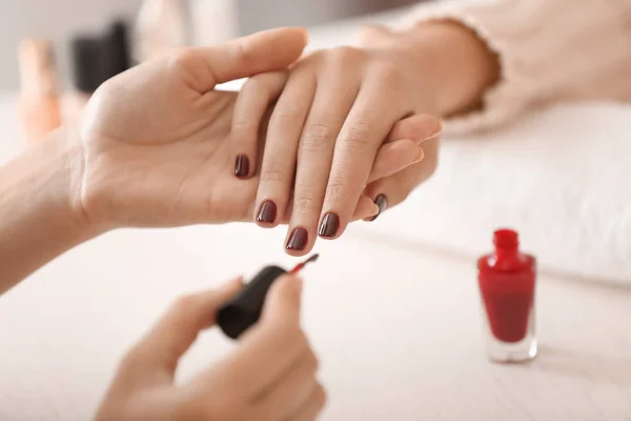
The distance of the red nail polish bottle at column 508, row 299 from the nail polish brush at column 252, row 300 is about 13.1 centimetres.
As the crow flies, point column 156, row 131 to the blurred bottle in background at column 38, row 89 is 41.6 centimetres.
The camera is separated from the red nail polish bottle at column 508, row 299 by 46.9 centimetres.
